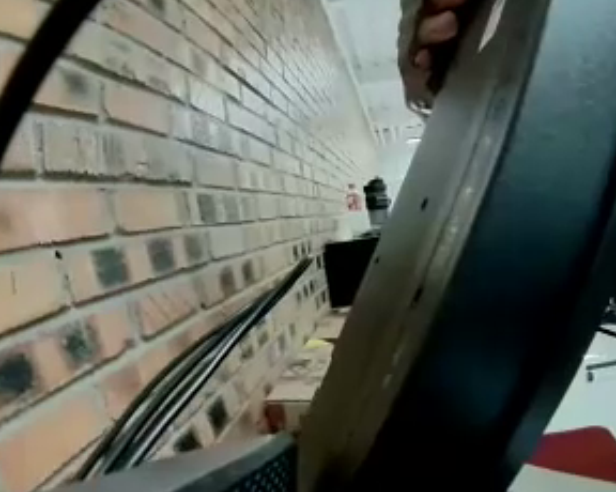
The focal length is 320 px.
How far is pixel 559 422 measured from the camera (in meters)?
1.244

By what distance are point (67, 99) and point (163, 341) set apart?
282 millimetres

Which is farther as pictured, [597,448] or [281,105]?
[281,105]

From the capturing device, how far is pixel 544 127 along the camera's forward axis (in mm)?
53

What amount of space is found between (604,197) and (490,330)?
0.117 feet

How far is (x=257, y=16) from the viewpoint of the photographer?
78.0 centimetres

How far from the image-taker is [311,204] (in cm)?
108.3

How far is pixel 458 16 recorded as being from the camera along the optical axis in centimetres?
14.9

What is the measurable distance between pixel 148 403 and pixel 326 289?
2.824 feet

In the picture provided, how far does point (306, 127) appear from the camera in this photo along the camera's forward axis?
115.1cm

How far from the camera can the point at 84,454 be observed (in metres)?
0.231

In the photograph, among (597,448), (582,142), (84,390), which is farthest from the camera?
(597,448)

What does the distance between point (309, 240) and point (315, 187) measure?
0.810 feet

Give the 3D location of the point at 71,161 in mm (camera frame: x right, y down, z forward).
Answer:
(-229, -85, 280)

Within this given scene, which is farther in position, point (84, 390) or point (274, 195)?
point (274, 195)

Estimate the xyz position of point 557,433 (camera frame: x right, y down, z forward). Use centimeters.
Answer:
(40.1, 30.0, 38.0)

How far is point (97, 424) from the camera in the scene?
25.5 centimetres

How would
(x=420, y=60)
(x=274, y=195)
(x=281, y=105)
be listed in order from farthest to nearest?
1. (x=281, y=105)
2. (x=274, y=195)
3. (x=420, y=60)

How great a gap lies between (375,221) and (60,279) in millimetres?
1009

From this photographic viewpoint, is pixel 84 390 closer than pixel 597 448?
Yes

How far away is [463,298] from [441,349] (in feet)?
0.037

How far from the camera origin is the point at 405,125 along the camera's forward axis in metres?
5.013

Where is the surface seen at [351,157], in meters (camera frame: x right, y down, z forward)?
(0.298, -0.623, 2.217)
